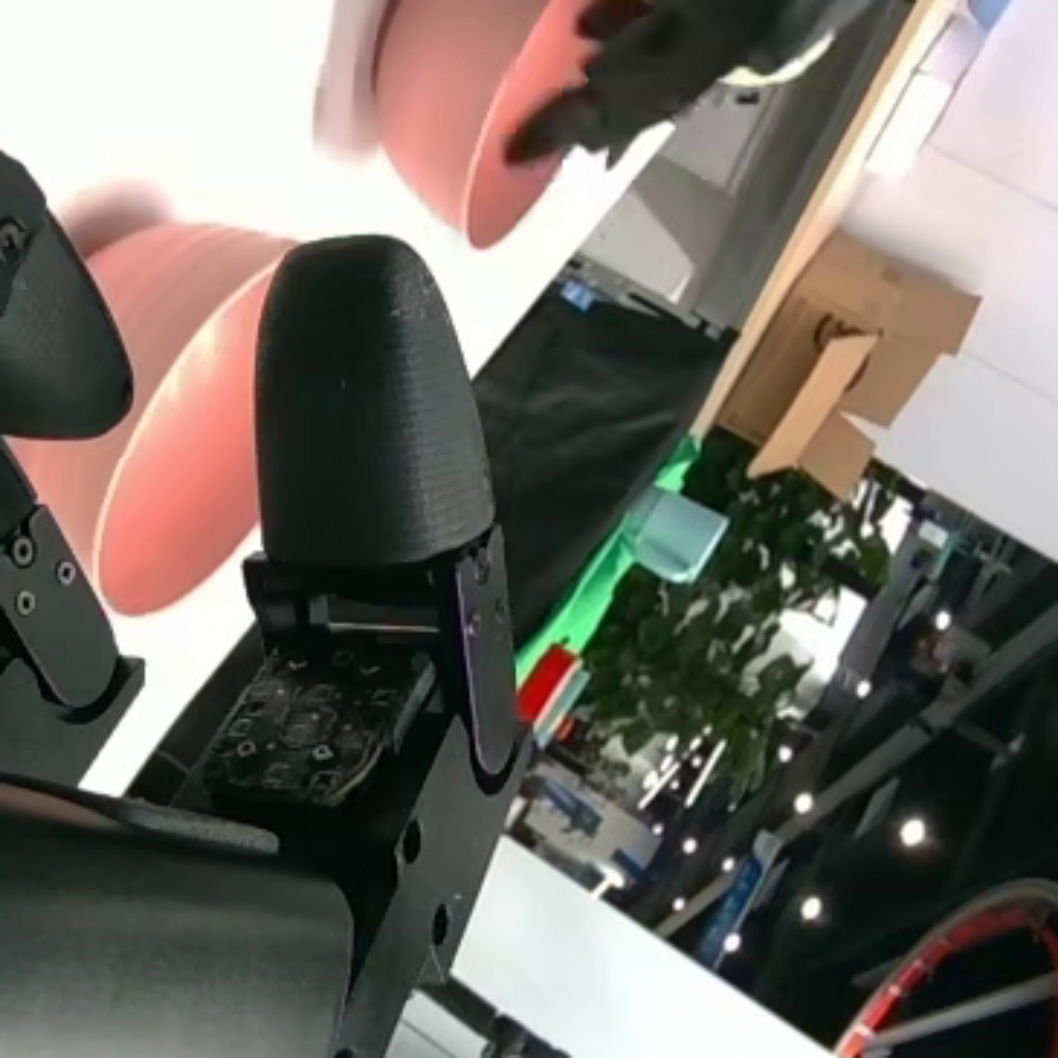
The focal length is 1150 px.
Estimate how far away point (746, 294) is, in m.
2.148
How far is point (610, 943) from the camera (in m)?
2.040
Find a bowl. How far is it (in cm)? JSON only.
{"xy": [155, 502], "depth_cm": 37.9}
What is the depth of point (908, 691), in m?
5.478
